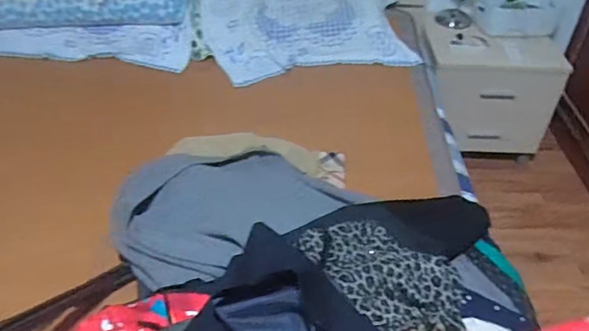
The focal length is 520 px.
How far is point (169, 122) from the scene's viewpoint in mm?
1619

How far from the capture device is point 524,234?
179.4 cm

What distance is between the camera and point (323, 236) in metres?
0.830

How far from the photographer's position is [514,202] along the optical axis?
181.1 cm

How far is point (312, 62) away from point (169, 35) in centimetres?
42.3

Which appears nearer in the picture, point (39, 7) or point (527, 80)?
point (39, 7)

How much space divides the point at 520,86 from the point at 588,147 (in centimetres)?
35.1

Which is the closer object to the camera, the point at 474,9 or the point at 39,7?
the point at 39,7

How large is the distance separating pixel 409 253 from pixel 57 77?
117.1cm

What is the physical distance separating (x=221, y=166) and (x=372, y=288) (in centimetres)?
45.5

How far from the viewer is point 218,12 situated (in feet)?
5.173

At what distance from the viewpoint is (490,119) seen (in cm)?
177.0

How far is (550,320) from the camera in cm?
160.4

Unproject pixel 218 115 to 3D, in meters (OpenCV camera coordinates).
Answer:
(-0.237, -0.156, 1.640)

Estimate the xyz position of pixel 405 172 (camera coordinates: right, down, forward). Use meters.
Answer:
(0.352, 0.022, 1.635)

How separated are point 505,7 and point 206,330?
1.540 m

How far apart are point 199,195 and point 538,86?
4.202 ft

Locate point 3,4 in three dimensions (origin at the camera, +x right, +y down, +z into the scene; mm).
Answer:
(-800, -444, 1442)

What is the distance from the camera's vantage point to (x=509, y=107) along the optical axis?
176.6 centimetres

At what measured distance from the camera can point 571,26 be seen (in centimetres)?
180.7

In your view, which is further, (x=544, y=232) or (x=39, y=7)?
(x=544, y=232)
